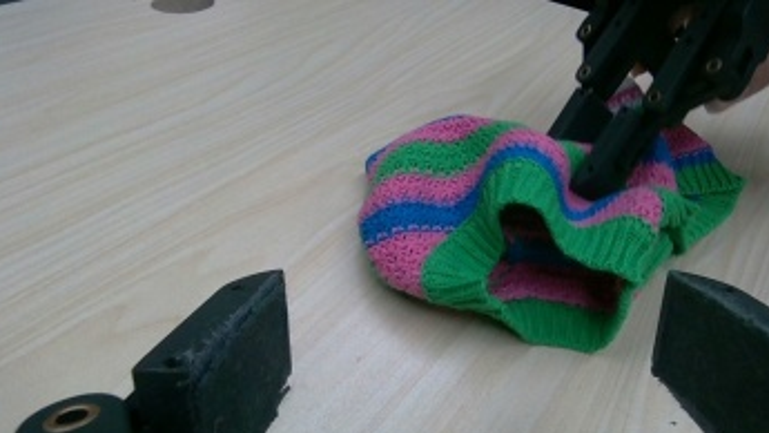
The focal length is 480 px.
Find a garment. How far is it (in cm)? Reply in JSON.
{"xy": [484, 239], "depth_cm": 17.9}
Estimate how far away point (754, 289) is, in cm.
21.9
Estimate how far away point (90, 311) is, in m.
0.184
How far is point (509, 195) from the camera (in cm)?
16.8
